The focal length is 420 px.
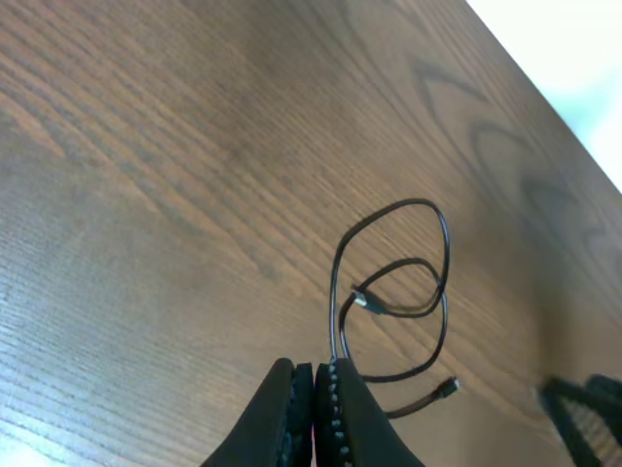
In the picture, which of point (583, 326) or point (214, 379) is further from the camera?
point (583, 326)

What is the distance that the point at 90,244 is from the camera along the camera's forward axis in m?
0.291

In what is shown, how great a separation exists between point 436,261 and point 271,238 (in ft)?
0.604

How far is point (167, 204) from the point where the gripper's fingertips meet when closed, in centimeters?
24.8

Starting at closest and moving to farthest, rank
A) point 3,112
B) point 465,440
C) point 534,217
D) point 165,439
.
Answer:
point 3,112
point 165,439
point 465,440
point 534,217

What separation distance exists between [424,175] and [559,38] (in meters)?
0.198

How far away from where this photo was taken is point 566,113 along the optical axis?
50.7 centimetres

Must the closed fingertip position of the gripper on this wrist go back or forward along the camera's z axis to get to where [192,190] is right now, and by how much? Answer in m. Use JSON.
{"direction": "forward", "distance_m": 0.225}

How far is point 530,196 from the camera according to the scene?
49.6 centimetres

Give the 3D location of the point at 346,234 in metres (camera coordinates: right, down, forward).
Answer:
(0.032, 0.001, 0.384)

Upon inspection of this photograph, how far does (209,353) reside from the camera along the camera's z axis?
0.333m

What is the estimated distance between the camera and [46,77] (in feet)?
0.899

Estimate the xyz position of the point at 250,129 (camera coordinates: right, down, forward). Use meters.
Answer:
(-0.048, -0.084, 0.338)

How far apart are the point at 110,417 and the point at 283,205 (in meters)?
0.204

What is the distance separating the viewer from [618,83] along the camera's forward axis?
43.5 cm

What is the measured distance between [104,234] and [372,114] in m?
0.249

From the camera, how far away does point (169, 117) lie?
310 mm

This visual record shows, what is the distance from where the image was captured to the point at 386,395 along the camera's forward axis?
1.360 ft

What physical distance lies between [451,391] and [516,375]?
0.110m

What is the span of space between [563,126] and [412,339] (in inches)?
13.07

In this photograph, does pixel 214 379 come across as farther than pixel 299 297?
No

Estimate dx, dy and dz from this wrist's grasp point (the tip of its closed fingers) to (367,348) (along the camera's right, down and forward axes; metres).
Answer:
(0.054, 0.075, 0.306)

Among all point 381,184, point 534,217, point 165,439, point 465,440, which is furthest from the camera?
point 534,217

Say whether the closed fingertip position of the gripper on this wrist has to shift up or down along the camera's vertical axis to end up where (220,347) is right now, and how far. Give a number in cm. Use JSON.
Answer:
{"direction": "down", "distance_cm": 5.7}

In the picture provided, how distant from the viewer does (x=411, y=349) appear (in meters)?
0.425

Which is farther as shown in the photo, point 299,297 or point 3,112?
point 299,297

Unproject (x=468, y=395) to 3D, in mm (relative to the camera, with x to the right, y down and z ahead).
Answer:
(176, 180, 467)
